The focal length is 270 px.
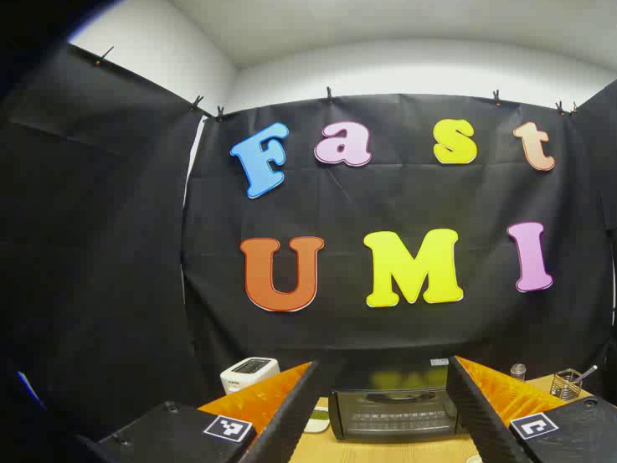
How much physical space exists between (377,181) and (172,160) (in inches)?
33.55

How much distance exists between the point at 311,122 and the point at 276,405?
1.185 metres

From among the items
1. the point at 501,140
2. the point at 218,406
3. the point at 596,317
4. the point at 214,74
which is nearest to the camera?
the point at 218,406

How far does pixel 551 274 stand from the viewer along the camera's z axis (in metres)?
0.642

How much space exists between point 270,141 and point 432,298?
96.5 cm

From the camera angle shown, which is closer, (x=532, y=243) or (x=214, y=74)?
(x=532, y=243)

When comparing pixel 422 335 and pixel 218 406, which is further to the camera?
pixel 422 335

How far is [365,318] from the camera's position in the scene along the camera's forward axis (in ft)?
2.686

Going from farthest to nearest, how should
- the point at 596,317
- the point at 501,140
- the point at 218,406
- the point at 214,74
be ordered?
the point at 214,74
the point at 501,140
the point at 596,317
the point at 218,406

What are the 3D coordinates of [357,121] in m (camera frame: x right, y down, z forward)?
(0.182, -0.537, 1.050)

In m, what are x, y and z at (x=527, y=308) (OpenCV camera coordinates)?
(0.725, 0.298, 0.646)

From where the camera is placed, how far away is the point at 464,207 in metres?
0.839

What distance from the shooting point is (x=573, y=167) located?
68.0 cm

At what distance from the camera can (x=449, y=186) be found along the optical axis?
34.41 inches

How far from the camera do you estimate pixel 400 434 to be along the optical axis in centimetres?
40.3

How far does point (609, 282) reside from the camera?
507 millimetres

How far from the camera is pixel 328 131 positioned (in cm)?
106.7

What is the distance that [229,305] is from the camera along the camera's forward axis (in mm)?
920

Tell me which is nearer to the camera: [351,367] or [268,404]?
[268,404]

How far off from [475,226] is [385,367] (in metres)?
0.647

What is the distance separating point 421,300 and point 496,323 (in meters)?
0.286

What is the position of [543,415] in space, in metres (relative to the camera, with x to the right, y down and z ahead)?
(0.071, 0.071, 0.041)

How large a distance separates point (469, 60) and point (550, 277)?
1.372 m
